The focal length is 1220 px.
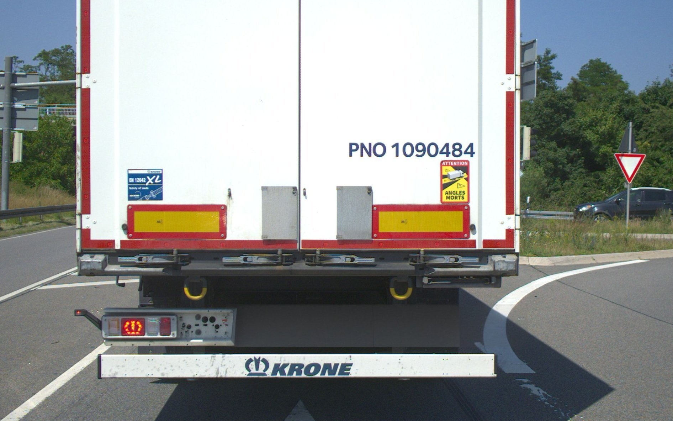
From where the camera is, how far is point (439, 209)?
7227mm

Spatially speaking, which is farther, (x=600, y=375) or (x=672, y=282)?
(x=672, y=282)

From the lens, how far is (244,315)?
9564 millimetres

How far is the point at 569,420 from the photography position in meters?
8.22

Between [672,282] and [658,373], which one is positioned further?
[672,282]

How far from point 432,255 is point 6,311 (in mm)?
9181

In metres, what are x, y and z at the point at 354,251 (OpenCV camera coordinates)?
(0.10, 0.23, 6.96)

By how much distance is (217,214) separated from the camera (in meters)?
7.01

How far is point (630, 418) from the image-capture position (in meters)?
8.29

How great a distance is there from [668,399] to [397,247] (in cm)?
329

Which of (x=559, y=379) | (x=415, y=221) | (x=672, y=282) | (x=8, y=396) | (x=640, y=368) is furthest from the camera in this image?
(x=672, y=282)

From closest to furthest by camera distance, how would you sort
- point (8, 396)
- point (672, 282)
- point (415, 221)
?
point (415, 221) → point (8, 396) → point (672, 282)

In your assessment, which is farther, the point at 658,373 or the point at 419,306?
the point at 658,373

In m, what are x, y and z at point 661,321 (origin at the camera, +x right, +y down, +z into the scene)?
(3.85, 1.31, 14.47)

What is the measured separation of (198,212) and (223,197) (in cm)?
47

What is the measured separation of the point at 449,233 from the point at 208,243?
4.53 feet

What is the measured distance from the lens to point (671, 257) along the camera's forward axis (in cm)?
2786

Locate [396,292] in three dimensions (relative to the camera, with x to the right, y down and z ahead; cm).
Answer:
(44, 60, 896)

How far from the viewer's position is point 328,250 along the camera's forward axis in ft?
22.8

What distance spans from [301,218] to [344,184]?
0.35 meters

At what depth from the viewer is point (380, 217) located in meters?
7.03

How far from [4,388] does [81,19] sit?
3553 millimetres

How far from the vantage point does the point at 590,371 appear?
34.3 feet
